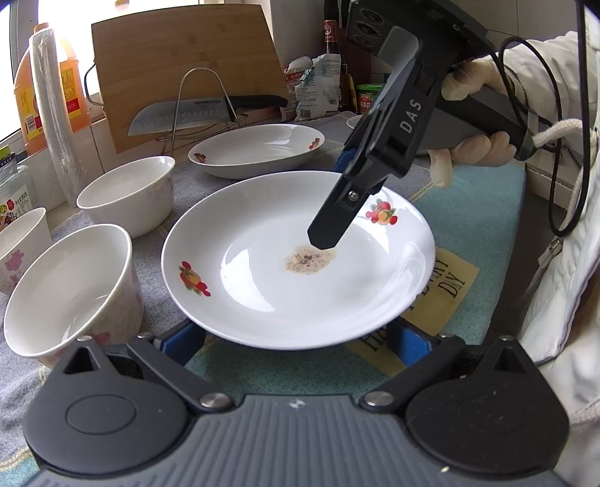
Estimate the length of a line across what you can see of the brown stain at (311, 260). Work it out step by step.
Real size ≈ 3.1 cm
Opposite edges: (287, 256), (329, 263)
Size in the image = √((329 − 287)² + (263 − 256)²) = 43 px
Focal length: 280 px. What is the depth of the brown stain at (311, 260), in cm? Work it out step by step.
Depth = focal length × real size / size in the image = 280 × 3.1 / 43 = 20.2 cm
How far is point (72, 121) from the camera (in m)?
0.33
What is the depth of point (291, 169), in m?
0.33
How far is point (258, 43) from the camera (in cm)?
45.0
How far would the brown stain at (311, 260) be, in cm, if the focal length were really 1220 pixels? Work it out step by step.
Depth = focal length × real size / size in the image = 1220 × 3.1 / 43 = 88.0 cm
